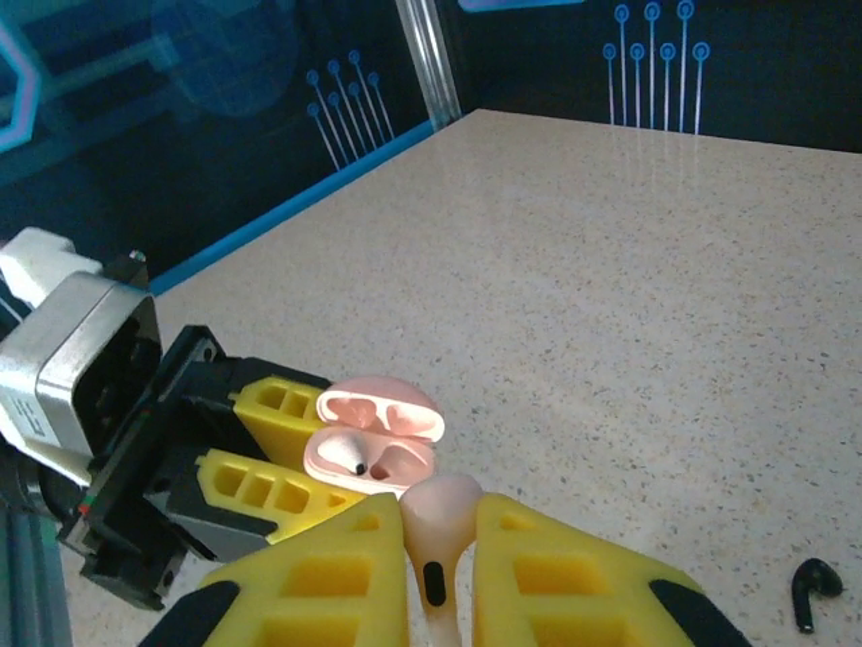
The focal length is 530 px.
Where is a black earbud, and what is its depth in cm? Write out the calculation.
Position in the image: (815, 576)
Edge pixels: (794, 615), (829, 566)
Size in the image = sqrt((829 - 794)^2 + (615 - 566)^2) = 60 px
Physical size: about 2.7 cm
Depth = focal length * physical size / size in the image = 530 * 2.7 / 60 = 23.9 cm
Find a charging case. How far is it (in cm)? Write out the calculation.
Position in the image: (396, 418)
Edge pixels: (362, 491), (390, 378)
Size in the image = sqrt((390 - 362)^2 + (491 - 378)^2) = 116 px
Physical size: about 4.0 cm
Depth = focal length * physical size / size in the image = 530 * 4.0 / 116 = 18.3 cm
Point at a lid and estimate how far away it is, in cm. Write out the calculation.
Position in the image: (372, 403)
Edge pixels: (322, 394), (440, 414)
Size in the image = sqrt((440 - 322)^2 + (414 - 394)^2) = 120 px
Physical size: about 4.3 cm
Depth = focal length * physical size / size in the image = 530 * 4.3 / 120 = 19.0 cm
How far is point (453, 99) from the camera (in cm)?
86.5
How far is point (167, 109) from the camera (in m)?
0.66
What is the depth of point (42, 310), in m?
0.14
